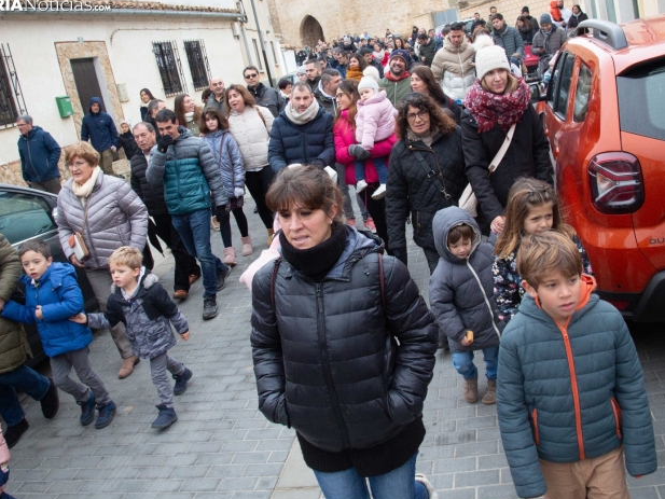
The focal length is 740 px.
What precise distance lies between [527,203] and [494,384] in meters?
1.46

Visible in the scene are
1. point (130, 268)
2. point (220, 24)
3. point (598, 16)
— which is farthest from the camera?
point (220, 24)

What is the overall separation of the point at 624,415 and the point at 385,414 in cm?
91

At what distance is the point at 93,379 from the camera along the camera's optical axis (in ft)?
18.1

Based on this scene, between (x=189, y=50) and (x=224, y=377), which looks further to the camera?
(x=189, y=50)

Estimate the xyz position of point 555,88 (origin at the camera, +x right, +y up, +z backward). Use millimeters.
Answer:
(1850, 1331, -6135)

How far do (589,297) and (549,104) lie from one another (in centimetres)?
396

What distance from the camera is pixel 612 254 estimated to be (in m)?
3.99

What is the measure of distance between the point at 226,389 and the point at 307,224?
324 cm

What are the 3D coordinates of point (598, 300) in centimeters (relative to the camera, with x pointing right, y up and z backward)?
(102, -19, -282)

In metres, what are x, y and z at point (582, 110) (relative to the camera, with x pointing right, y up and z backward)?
(1.51, 0.84, -4.47)

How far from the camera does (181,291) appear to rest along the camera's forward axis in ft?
26.2

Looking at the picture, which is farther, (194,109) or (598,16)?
(598,16)

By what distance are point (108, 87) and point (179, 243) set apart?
1048 centimetres

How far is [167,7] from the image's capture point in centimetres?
2051

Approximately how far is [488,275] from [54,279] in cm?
304

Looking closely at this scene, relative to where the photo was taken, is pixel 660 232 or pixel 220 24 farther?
pixel 220 24

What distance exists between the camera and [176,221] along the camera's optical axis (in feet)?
24.2

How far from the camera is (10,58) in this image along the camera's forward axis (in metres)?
14.0

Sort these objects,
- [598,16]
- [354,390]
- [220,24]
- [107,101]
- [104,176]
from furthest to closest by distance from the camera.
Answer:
[220,24], [598,16], [107,101], [104,176], [354,390]

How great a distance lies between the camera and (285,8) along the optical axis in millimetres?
59800

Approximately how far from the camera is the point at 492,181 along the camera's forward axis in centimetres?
511

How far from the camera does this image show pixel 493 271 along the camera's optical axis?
12.5 feet
